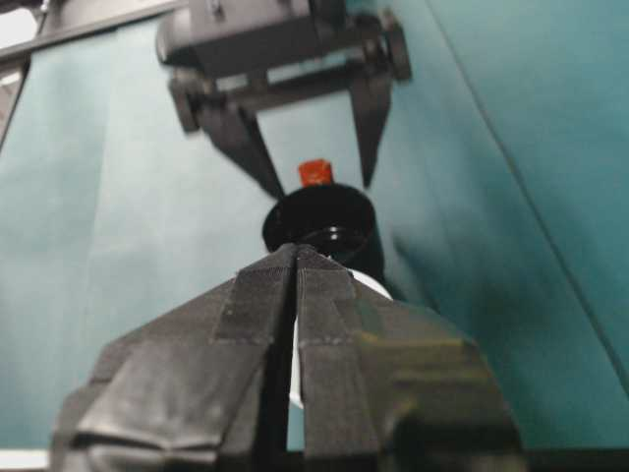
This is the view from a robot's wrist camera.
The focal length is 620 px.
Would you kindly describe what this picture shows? A gripper's dark fingers reach over a teal surface towards a black cup-like container, with a partly hidden white object beneath them, a small orange-red block just beyond the container, and another dark two-fingered gripper at the top.
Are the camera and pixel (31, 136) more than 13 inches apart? yes
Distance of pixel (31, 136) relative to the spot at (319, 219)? 15.5 inches
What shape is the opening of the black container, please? Round.
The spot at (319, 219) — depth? 16.3 inches
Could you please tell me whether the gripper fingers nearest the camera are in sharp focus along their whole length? No, their near ends are blurry.
